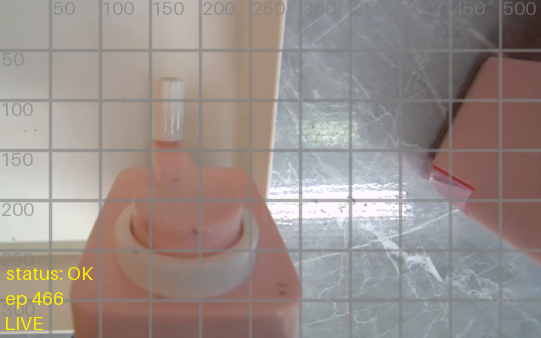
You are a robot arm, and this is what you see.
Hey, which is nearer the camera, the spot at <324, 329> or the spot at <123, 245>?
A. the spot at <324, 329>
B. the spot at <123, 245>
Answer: B
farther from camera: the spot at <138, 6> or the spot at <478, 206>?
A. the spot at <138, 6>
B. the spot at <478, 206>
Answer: B
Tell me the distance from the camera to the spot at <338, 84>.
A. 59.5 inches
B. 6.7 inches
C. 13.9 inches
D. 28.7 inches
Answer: B
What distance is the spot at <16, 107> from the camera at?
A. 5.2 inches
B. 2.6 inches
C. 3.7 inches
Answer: A
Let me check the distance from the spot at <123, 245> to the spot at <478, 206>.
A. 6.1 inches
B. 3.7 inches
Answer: A
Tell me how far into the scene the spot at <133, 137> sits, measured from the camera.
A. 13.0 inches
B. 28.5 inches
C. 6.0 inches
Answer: C
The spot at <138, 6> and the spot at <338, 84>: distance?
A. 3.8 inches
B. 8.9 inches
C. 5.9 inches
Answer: A
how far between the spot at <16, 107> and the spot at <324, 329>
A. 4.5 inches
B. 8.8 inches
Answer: B
